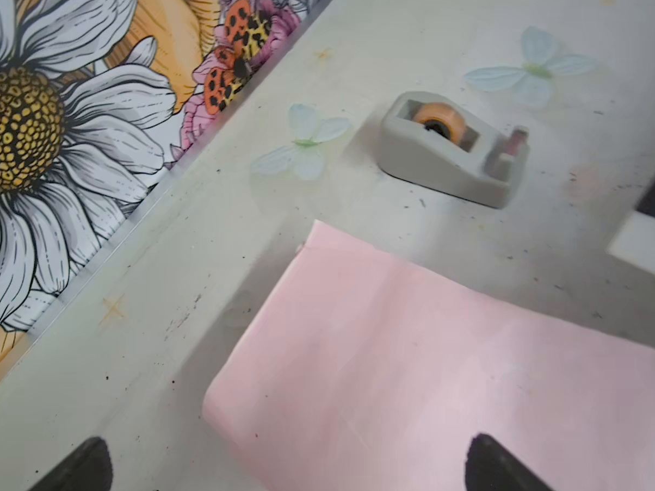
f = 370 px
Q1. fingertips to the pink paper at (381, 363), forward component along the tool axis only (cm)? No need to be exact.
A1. 8

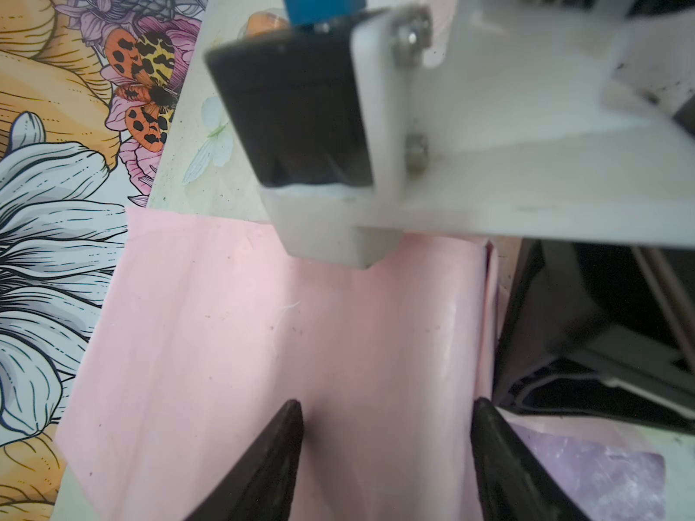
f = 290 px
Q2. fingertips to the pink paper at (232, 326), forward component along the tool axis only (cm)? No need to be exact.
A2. 4

